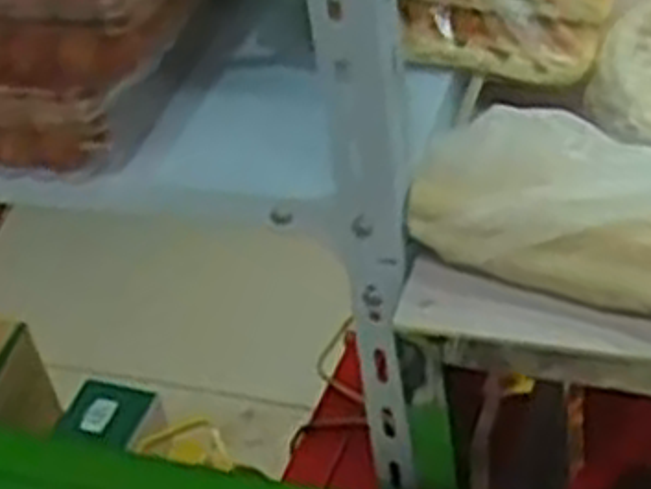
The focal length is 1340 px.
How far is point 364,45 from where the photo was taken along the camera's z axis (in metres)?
0.642

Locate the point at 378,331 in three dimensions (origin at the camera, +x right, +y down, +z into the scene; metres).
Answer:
(0.030, 0.049, 0.760)

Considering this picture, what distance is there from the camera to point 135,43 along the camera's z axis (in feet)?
2.161

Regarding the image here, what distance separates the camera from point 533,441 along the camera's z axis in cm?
141.6

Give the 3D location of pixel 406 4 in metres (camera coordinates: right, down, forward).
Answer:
(0.048, -0.143, 0.792)

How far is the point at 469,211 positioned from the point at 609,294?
0.275 ft

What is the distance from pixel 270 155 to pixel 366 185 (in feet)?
0.228

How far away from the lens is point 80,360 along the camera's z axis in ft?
6.572

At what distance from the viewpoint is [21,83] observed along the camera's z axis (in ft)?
2.336

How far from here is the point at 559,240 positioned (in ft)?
2.184

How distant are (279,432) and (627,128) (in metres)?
1.145

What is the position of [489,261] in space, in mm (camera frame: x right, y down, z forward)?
(85, 9, 695)

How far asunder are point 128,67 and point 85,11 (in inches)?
1.35

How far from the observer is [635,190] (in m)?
0.643

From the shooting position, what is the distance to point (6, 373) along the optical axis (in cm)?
161.1

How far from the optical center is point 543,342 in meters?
0.673
